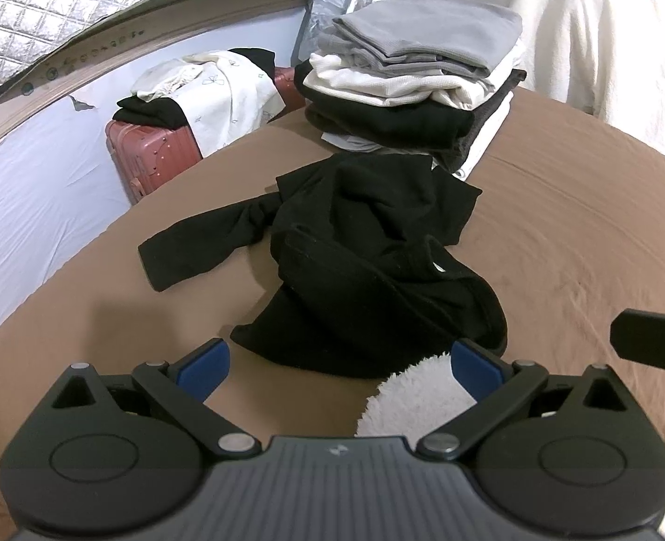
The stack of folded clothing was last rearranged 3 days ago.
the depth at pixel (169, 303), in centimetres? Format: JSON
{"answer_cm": 38.5}

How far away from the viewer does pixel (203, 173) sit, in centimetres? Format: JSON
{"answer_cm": 53.8}

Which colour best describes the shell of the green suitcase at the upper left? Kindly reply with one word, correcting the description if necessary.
Red

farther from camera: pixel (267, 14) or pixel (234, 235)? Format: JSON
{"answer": "pixel (267, 14)"}

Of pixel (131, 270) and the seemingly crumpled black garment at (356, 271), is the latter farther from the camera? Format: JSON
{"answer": false}

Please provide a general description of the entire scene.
A dark garment lies crumpled on a broad, cloth-covered surface, with a stack of folded clothing behind it. A suitcase with clothes draped over it stands at the upper left, and a two-sided gripper occupies the bottom of the view.

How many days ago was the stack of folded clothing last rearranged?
The stack of folded clothing was last rearranged 3 days ago.

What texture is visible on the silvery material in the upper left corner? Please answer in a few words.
Quilted, with a shiny finish

